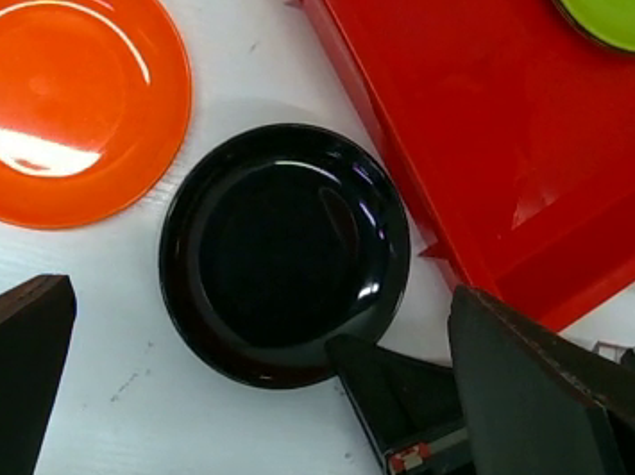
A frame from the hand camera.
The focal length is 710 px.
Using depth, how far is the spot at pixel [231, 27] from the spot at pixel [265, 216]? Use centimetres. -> 11.2
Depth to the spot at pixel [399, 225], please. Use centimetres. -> 41.6
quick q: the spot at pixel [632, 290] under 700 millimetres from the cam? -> Yep.
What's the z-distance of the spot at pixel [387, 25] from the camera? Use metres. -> 0.427
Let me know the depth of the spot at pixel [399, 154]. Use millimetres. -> 360
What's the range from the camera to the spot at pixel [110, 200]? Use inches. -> 15.0
